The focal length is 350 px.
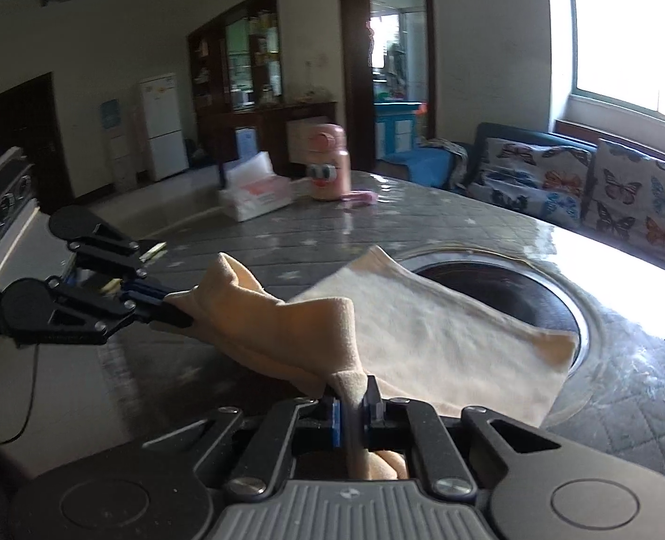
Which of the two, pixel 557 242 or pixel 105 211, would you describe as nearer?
pixel 557 242

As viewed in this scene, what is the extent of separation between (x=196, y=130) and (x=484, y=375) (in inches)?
203.44

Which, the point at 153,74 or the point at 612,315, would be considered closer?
the point at 612,315

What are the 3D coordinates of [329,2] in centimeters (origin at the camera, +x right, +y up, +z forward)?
(-5.9, 225.4, 230.1)

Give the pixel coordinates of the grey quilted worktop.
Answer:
(656, 426)

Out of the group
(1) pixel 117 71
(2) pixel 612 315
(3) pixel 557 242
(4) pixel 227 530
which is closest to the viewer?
(4) pixel 227 530

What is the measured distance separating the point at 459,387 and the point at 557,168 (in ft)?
5.599

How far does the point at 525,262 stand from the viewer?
0.452m

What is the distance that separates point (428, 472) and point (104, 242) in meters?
0.278

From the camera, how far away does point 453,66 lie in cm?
189.2

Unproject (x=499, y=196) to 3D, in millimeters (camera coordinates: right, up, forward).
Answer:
(804, 374, 1550)

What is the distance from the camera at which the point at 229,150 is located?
4.176 meters

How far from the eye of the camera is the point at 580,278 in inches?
16.03

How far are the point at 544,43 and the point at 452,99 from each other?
74.1 cm

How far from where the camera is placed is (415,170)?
1562 millimetres

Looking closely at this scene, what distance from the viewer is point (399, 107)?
132.71 inches

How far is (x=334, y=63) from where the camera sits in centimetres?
256.8

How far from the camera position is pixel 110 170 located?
13.141 ft
